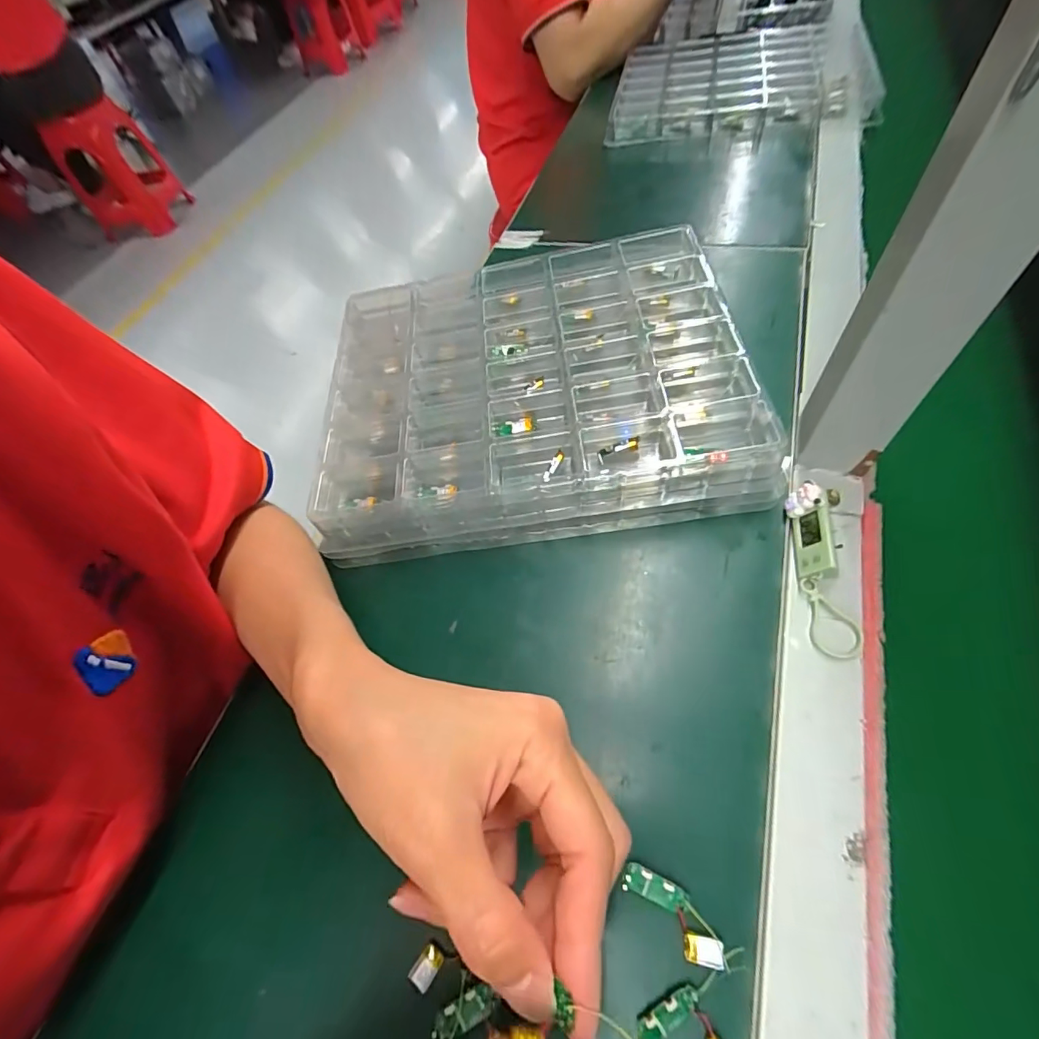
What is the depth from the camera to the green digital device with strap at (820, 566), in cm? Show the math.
Edges: (808, 480), (838, 661)
True span across the line of sight ≈ 10.4 cm
Span in the image = √((838 − 808)² + (661 − 480)²) = 183 px
Focal length ≈ 490 px
Depth = focal length × true span ÷ span in the image = 490 × 10.4 ÷ 183 = 27.8 cm
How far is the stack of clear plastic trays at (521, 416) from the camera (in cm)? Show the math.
Edges: (309, 499), (786, 430)
True span across the line of sight ≈ 35.6 cm
Span in the image = √((786 − 309)² + (499 − 430)²) = 482 px
Depth = focal length × true span ÷ span in the image = 490 × 35.6 ÷ 482 = 36.2 cm
